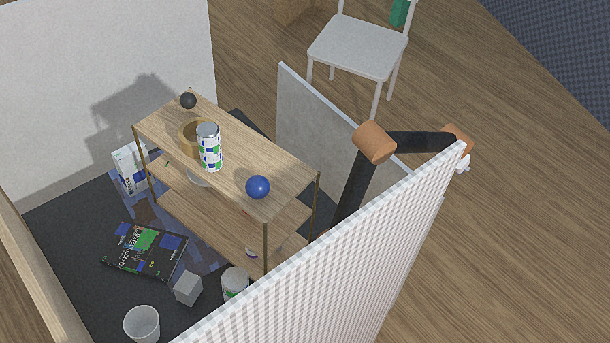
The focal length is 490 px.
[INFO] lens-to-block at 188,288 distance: 4.3ft
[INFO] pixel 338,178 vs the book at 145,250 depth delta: 1.7ft
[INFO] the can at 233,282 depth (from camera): 4.3ft
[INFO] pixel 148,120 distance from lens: 4.3ft
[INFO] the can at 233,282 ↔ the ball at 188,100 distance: 1.6ft
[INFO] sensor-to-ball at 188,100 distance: 4.4ft
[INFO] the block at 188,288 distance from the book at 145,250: 0.7ft
